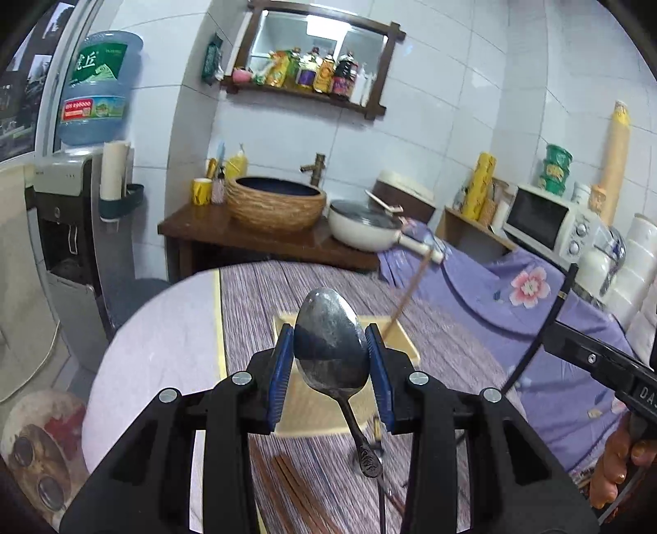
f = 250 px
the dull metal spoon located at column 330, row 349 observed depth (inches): 4.2
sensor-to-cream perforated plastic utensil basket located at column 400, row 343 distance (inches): 10.3
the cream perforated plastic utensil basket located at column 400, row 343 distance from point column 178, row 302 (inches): 15.7
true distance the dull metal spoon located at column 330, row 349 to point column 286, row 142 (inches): 44.9
